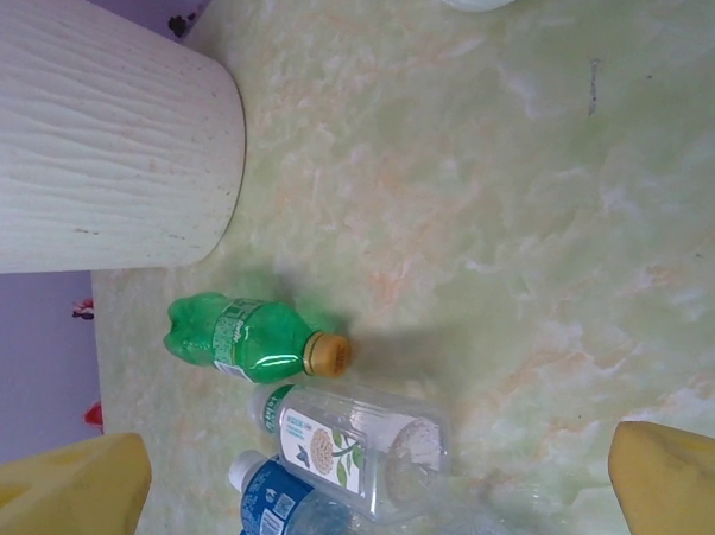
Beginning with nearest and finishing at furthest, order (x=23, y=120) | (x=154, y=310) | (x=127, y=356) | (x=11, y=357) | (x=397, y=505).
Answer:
(x=397, y=505)
(x=23, y=120)
(x=154, y=310)
(x=127, y=356)
(x=11, y=357)

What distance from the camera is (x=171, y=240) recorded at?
42.4cm

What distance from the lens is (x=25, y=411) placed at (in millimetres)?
683

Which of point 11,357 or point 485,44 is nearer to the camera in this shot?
point 485,44

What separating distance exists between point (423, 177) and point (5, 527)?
26.0 cm

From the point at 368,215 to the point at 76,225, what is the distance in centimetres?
22.4

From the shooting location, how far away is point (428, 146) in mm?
287

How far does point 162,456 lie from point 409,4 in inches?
20.83

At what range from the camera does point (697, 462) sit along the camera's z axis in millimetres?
69

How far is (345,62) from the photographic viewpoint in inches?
13.46

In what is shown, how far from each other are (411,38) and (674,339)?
9.13 inches

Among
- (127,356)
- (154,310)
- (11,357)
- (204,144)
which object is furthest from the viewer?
(11,357)

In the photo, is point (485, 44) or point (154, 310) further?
point (154, 310)

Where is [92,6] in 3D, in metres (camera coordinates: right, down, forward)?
(-0.212, -0.209, 0.372)

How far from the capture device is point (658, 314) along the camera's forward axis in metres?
0.198

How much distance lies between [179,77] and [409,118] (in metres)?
0.216

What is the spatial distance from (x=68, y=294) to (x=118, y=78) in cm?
54.9

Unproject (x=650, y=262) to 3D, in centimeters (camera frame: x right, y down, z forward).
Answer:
(13.0, -0.2, 20.1)

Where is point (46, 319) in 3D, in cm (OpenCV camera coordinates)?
(-49.2, 8.3, 73.8)

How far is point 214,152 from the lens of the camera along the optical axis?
0.405 meters

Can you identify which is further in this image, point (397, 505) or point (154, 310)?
point (154, 310)

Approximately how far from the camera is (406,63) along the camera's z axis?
30.1cm

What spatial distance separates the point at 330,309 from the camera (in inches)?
13.59
